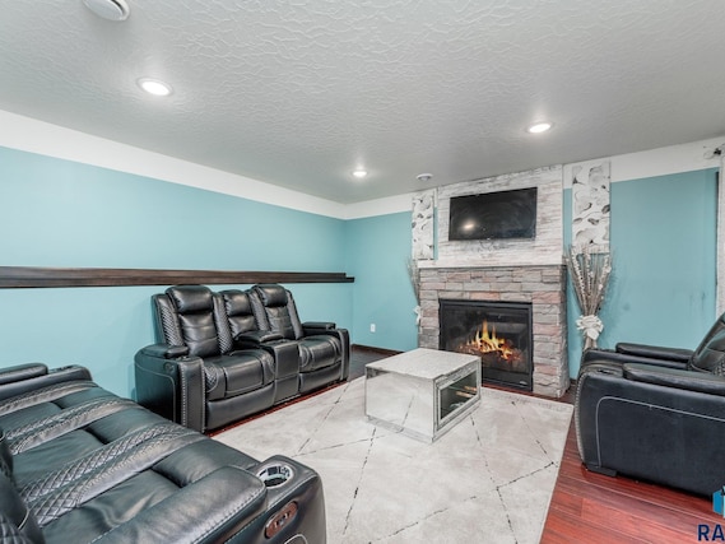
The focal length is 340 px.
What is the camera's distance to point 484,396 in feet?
10.7

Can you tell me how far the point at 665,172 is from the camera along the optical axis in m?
3.20

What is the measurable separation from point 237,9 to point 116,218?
2.20m

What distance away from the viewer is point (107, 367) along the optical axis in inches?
105

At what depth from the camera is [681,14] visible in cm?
157

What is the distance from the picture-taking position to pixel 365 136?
2.79m

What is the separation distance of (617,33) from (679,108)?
1255mm

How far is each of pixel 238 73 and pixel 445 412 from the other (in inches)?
108

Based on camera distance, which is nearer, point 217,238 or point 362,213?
point 217,238

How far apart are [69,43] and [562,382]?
447 centimetres

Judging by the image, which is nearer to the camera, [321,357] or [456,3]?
[456,3]

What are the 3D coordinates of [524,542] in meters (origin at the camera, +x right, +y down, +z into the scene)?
(0.70, 1.18, 1.50)

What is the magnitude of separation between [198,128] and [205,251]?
1360mm

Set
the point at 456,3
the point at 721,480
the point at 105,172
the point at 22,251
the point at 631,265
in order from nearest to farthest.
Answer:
1. the point at 456,3
2. the point at 721,480
3. the point at 22,251
4. the point at 105,172
5. the point at 631,265

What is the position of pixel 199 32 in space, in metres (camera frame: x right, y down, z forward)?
(-0.78, -1.14, 1.56)

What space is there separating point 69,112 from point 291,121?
1.55 meters

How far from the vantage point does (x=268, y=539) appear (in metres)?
0.82

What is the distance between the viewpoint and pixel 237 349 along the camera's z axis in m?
3.19

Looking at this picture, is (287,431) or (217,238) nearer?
(287,431)

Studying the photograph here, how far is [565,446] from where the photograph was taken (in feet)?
7.69

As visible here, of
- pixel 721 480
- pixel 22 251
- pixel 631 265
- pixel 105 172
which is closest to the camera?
pixel 721 480

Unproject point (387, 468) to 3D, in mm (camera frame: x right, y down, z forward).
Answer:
(148, 1179, 2029)

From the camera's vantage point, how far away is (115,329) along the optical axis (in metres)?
2.72
